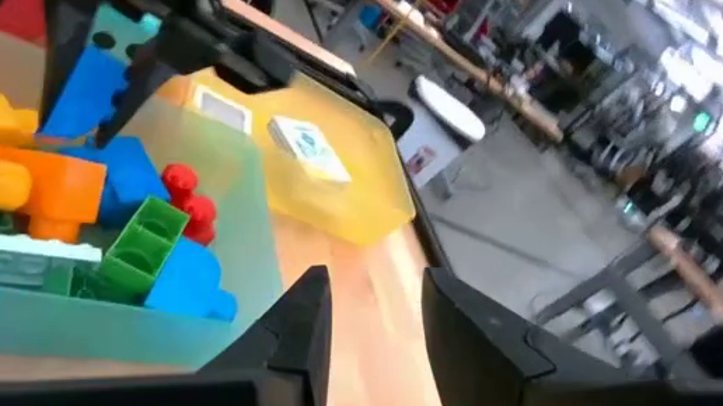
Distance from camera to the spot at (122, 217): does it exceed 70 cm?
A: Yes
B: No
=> B
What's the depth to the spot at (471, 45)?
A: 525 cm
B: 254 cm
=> B
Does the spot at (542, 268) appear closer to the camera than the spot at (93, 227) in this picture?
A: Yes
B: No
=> B
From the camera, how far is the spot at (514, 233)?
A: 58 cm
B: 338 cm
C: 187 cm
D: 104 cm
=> B
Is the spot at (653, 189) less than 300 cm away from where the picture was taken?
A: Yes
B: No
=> B
